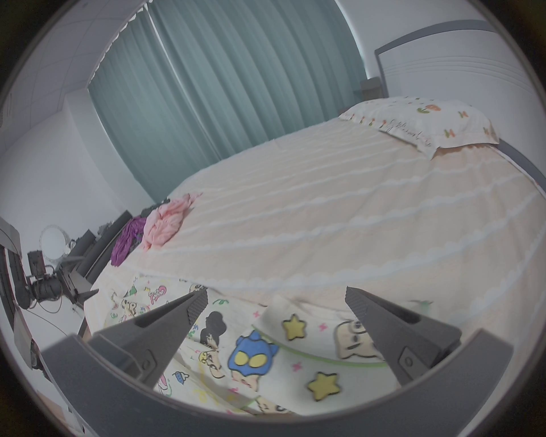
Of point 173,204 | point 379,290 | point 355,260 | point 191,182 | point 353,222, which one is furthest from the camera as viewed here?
point 191,182

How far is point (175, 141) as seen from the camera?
140.9 cm

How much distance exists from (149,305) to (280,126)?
1.527 meters

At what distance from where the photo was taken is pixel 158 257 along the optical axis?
355mm

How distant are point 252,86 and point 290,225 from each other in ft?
4.772

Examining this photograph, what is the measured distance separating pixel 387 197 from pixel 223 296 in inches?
11.55

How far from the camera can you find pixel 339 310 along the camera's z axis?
123 millimetres

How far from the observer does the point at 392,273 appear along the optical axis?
12.4cm

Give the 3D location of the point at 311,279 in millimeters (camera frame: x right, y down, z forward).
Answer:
(45, 69, 158)

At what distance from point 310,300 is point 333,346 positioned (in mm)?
52

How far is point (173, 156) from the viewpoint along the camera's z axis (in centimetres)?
153.0

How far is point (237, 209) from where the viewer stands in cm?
37.0

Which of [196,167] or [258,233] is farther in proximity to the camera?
[196,167]

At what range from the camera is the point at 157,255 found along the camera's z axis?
1.214ft

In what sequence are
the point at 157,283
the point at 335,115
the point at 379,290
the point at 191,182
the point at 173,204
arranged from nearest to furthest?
the point at 379,290 → the point at 157,283 → the point at 173,204 → the point at 191,182 → the point at 335,115

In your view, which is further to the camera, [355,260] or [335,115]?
[335,115]

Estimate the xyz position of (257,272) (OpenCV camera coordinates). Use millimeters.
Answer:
(-21, 74, 194)

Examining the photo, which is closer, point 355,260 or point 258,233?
point 355,260

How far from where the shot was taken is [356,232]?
183 millimetres

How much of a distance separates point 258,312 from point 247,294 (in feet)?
0.098

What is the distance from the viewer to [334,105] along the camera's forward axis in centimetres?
110.2

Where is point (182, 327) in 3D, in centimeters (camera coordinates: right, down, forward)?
(-4.8, 5.7, 6.0)

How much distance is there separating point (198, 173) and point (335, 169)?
1.239m
